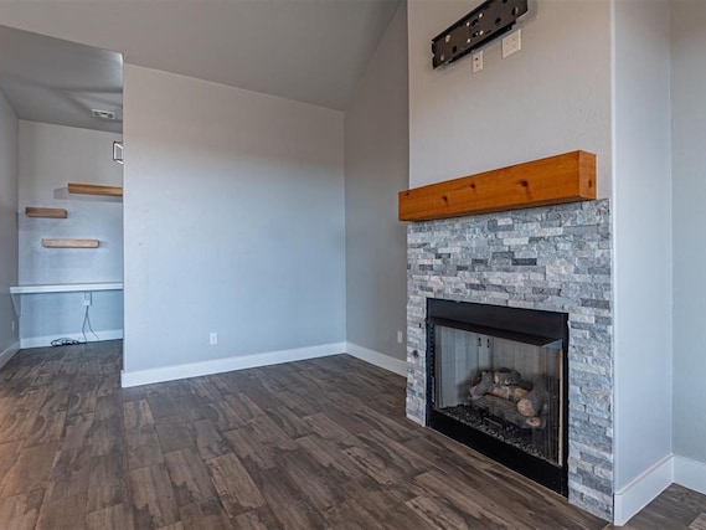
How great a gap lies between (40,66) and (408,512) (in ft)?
15.6

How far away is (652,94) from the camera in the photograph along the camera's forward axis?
1963 mm

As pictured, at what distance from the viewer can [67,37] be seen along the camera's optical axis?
344 cm

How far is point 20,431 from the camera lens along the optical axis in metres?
2.88

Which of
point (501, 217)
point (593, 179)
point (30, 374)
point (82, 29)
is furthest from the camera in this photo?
point (30, 374)

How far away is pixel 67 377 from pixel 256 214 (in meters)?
2.39

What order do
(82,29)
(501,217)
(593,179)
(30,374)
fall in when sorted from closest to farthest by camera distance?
(593,179)
(501,217)
(82,29)
(30,374)

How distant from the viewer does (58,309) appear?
224 inches

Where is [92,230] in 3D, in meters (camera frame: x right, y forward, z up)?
(-3.54, 5.85, 0.47)

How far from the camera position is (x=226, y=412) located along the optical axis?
3.15 meters

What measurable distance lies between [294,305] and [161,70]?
8.51ft

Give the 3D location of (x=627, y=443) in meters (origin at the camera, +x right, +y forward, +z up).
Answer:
(1.22, 1.83, -0.79)

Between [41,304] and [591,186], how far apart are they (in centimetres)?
640

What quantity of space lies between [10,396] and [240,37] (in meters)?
3.62

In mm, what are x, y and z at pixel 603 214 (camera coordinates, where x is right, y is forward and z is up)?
(1087, 1784, 221)

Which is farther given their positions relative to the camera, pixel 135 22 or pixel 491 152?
pixel 135 22

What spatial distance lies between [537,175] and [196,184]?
10.7 ft

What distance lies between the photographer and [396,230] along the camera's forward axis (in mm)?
4019

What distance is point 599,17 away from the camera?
178cm

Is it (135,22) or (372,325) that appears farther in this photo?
(372,325)

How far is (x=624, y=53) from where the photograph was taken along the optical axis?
1.80 meters

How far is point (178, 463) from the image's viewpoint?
2.40 meters
